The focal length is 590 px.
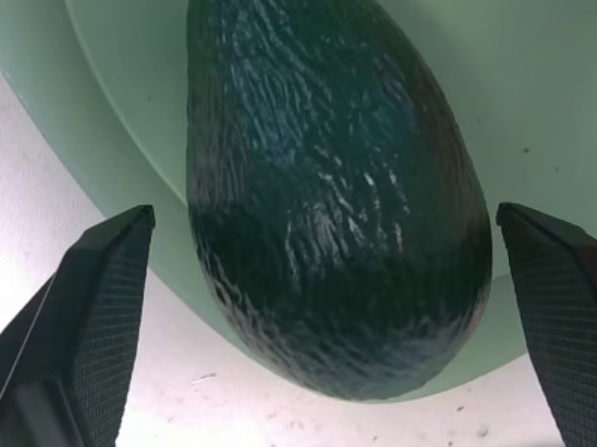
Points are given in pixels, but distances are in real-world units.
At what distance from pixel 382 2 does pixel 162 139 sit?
0.066 metres

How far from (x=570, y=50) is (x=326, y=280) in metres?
0.102

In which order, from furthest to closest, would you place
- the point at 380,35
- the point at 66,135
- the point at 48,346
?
1. the point at 66,135
2. the point at 380,35
3. the point at 48,346

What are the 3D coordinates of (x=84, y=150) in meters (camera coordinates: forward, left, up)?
(0.150, 0.055, 0.019)

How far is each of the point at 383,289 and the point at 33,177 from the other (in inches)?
3.91

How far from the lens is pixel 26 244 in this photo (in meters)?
0.156

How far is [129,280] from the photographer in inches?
4.27

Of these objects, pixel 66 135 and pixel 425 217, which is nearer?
pixel 425 217

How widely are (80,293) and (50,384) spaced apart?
17 mm

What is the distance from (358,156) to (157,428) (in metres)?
0.119

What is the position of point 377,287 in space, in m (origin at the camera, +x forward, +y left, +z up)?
(0.102, -0.014, -0.011)

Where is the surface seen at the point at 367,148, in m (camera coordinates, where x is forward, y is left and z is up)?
(0.101, -0.012, 0.013)

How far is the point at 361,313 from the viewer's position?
10.4cm

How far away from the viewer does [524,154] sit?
0.540 feet

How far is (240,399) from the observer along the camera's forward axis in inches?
7.05

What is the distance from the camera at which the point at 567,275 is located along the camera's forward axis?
101 millimetres

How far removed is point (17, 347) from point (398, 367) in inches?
2.58

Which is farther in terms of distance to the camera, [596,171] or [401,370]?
[596,171]

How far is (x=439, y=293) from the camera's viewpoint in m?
0.106

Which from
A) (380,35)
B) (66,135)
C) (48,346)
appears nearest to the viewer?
(48,346)

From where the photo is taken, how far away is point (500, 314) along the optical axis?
7.06 inches

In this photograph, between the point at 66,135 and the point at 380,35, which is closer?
the point at 380,35

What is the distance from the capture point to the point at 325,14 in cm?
10.7
